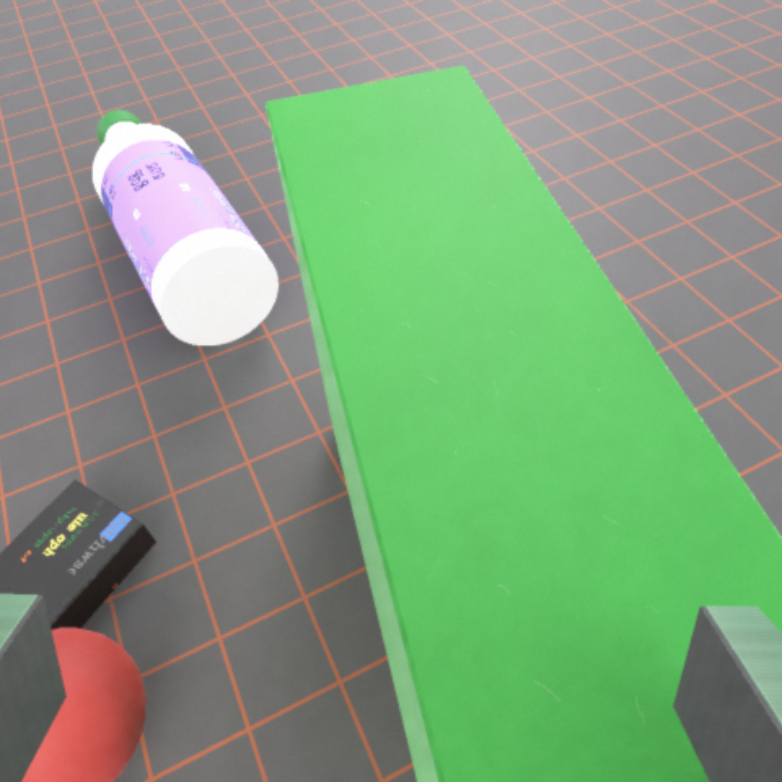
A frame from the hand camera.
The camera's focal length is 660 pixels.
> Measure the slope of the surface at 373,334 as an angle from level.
around 0°
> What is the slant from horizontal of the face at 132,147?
around 6°
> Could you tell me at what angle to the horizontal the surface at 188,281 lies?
around 90°
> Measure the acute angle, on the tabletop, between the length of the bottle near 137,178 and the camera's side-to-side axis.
around 60°
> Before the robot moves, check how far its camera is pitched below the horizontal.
around 52°
